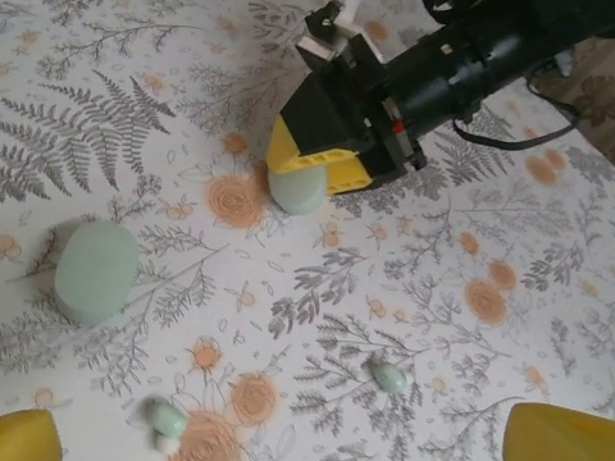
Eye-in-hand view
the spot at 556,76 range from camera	13.1 in
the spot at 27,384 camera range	9.6 in
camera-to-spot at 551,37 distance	11.8 in
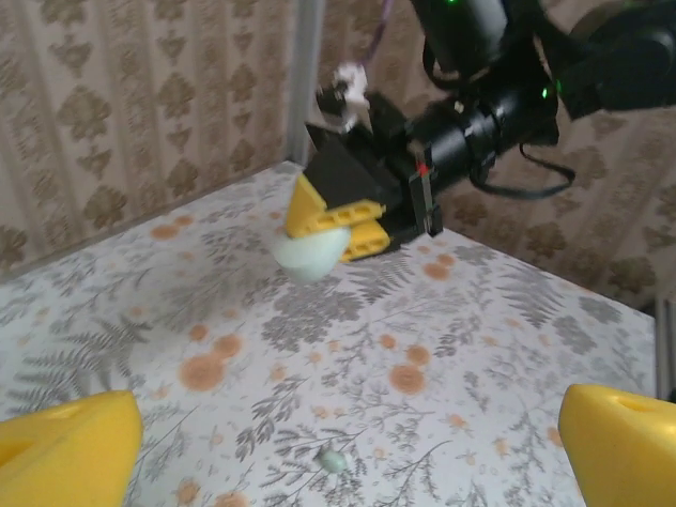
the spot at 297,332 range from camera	19.5 in
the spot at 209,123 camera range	28.0 in
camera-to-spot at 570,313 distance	23.4 in
